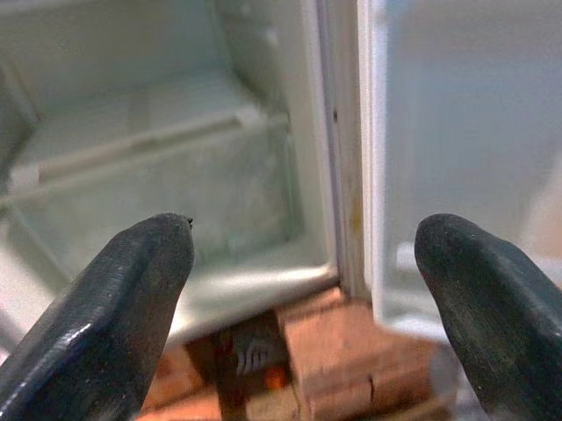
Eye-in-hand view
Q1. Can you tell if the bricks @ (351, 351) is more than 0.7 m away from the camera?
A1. No

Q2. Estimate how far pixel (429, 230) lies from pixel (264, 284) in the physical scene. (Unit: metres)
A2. I'd say 0.472 m.

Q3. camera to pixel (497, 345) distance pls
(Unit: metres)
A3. Looks like 0.068 m.

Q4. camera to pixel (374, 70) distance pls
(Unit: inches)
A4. The camera is 10.0 in from pixel (374, 70).

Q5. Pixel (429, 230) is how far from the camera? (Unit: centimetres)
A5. Pixel (429, 230) sits about 9.5 cm away.

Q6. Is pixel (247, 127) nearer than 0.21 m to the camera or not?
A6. No

